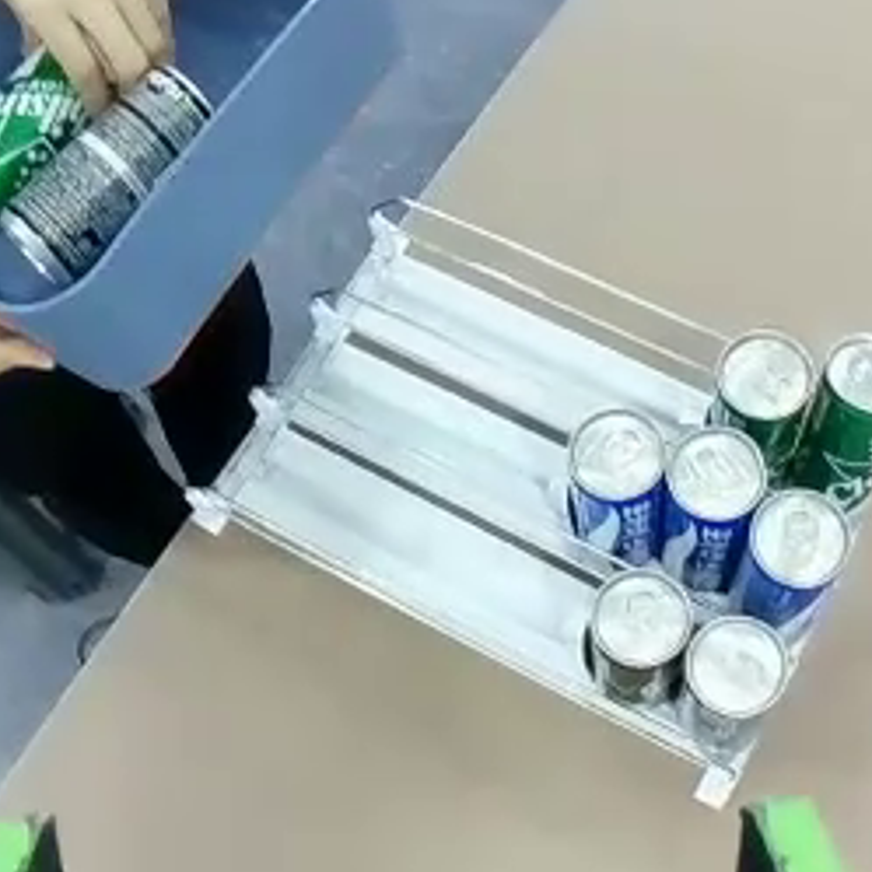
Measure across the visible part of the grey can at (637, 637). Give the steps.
Actual size ≈ 4.8 cm
Edges: (591, 628), (684, 647)
Apparent size = √((684 - 591)² + (647 - 628)²) = 95 px
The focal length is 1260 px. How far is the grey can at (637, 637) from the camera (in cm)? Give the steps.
Distance from the camera = focal length × actual size / apparent size = 1260 × 4.8 / 95 = 63.7 cm
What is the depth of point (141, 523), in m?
1.29
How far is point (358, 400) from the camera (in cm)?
83.0
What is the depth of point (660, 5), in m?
0.93
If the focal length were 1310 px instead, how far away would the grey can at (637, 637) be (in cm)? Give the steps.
Distance from the camera = focal length × actual size / apparent size = 1310 × 4.8 / 95 = 66.2 cm
